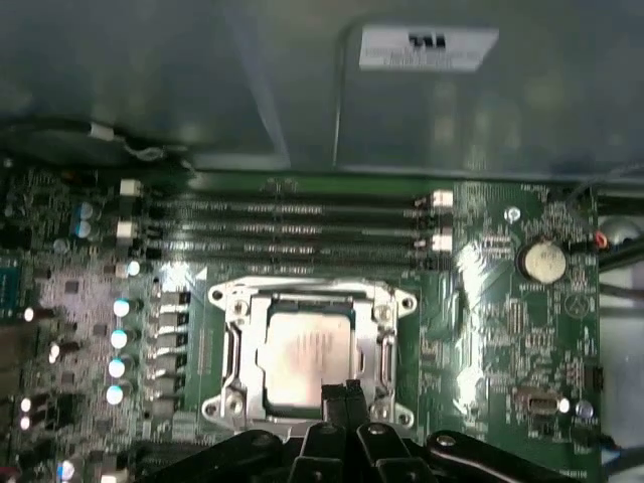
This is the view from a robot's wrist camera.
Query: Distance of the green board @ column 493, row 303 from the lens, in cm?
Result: It's roughly 19.7 centimeters from the lens.
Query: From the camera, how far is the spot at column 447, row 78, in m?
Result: 0.108 meters, roughly.
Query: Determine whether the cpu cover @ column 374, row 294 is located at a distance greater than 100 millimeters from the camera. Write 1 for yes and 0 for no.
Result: 1
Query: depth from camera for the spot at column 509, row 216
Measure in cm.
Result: 20.0 centimeters.
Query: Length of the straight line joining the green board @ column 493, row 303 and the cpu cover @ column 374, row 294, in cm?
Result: Around 6.0 centimeters, point to point.
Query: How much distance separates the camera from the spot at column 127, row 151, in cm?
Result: The camera is 18.2 centimeters from the spot at column 127, row 151.
